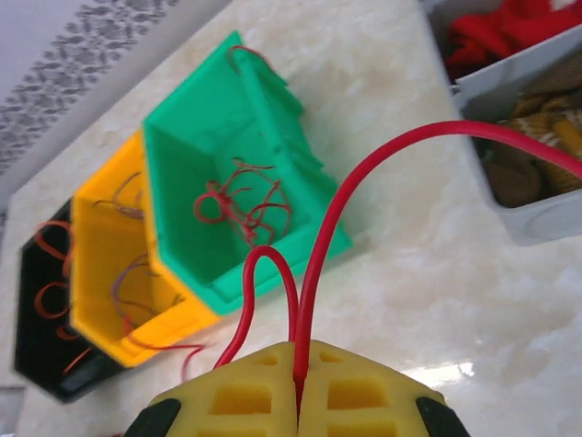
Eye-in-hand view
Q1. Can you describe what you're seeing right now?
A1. My yellow gripper fingers are holding a red wire above a pale surface, with black, yellow and green bins of wire pieces on the left and grey containers at the upper right.

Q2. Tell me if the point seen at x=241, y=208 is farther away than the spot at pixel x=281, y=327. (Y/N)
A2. Y

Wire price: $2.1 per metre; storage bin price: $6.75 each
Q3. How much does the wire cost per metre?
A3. $2.1 per metre

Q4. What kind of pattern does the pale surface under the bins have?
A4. Marble-like, cloudy veining

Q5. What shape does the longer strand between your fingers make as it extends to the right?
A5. It bends into a wide, smooth arch.

